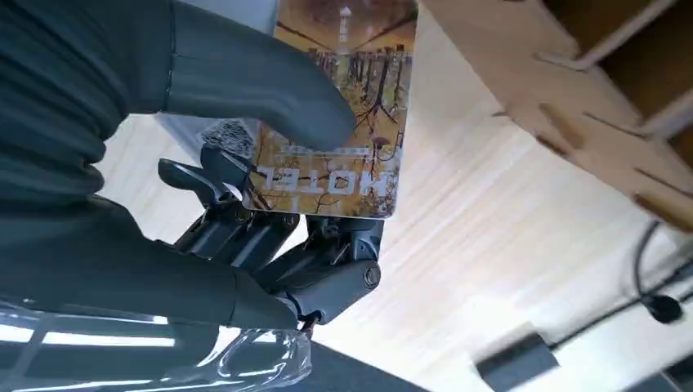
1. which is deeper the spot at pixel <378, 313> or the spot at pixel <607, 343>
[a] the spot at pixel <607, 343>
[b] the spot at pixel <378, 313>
[a] the spot at pixel <607, 343>
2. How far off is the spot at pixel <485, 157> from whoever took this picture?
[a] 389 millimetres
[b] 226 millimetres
[b] 226 millimetres
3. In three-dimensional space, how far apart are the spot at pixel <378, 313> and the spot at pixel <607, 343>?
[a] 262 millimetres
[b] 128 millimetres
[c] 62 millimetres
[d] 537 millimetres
[a] 262 millimetres
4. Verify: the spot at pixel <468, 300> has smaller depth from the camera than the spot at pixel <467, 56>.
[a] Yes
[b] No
[b] No
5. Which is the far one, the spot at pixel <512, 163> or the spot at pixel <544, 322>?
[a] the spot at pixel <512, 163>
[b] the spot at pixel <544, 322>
[b] the spot at pixel <544, 322>
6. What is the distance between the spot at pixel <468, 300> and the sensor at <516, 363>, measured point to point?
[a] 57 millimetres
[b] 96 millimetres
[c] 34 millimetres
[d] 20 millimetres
[b] 96 millimetres
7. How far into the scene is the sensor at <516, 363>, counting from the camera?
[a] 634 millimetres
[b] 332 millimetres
[b] 332 millimetres
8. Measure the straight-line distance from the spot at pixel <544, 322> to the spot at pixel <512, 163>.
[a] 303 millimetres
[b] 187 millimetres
[b] 187 millimetres
